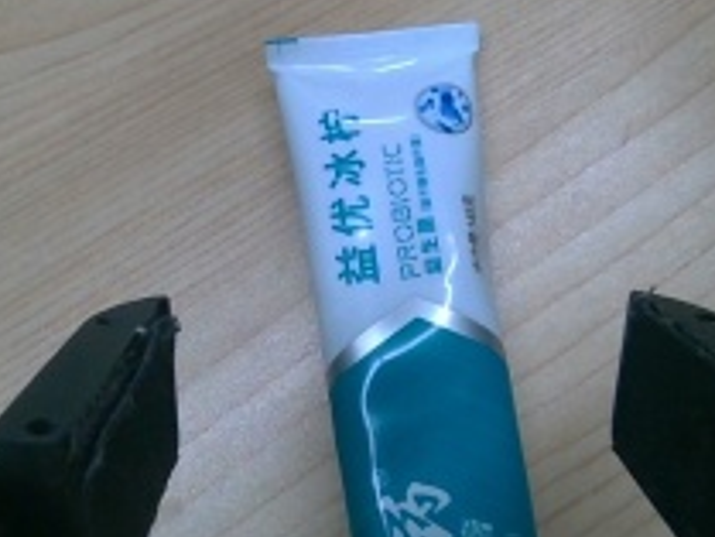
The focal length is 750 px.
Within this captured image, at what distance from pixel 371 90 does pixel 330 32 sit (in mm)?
28

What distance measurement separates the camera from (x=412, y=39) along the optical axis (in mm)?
163

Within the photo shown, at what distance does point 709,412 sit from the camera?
0.272 ft

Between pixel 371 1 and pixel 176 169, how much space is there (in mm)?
60

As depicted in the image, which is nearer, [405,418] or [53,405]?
[53,405]

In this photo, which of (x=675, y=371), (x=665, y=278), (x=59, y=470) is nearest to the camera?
(x=59, y=470)

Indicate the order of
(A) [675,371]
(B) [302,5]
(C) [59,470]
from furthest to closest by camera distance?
(B) [302,5] > (A) [675,371] > (C) [59,470]

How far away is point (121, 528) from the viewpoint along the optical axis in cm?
7.8

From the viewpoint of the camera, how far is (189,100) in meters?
0.176

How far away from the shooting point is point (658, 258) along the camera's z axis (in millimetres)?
158

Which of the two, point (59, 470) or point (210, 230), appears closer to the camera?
point (59, 470)

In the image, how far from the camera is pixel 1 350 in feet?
0.547

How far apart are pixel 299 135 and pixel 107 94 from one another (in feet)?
0.181

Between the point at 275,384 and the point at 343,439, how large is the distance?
1.08 inches

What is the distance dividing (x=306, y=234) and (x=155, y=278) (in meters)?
0.040

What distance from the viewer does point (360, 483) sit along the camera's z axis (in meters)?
0.134

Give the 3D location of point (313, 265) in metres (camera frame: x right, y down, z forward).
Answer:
(-0.009, -0.001, 0.149)

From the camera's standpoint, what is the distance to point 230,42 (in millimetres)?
178

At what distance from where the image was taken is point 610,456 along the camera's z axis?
0.492 feet

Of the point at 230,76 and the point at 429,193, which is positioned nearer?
the point at 429,193

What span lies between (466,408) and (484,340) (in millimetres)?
13

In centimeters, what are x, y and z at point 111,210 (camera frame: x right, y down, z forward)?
(-5.8, -1.4, 17.2)

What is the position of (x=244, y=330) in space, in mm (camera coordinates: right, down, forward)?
(-25, 14, 163)
